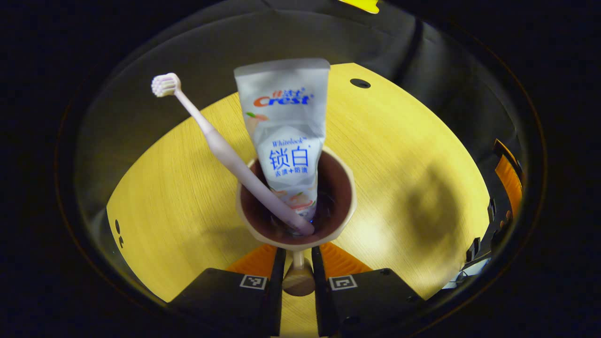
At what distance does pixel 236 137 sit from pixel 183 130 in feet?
0.50

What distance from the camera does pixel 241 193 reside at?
3.54 inches

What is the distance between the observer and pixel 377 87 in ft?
1.04

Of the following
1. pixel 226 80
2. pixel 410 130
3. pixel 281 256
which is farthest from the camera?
pixel 410 130

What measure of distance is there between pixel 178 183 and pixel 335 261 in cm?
27.8

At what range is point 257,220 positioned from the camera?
98 millimetres

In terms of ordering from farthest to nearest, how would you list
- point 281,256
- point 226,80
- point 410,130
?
point 410,130
point 226,80
point 281,256

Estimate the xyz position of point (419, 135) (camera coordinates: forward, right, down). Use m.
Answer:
(0.250, 0.271, -0.095)

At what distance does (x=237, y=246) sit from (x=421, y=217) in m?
0.30

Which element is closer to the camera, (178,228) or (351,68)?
(178,228)

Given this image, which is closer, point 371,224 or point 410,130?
point 371,224

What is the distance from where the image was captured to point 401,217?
0.621 feet

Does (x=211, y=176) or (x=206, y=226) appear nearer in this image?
(x=206, y=226)

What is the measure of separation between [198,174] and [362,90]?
41.9 cm

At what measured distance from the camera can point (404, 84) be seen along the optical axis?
0.43 m

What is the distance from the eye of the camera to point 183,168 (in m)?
0.22

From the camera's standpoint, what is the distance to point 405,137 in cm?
24.7

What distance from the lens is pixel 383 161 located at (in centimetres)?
23.0

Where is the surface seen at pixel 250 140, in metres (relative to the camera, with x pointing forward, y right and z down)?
(0.241, -0.083, -0.061)

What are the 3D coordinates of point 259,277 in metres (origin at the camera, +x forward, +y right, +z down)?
(0.063, -0.022, 0.067)

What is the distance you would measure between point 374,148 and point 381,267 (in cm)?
22.6

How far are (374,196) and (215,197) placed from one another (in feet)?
0.80

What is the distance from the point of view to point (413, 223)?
0.599 ft
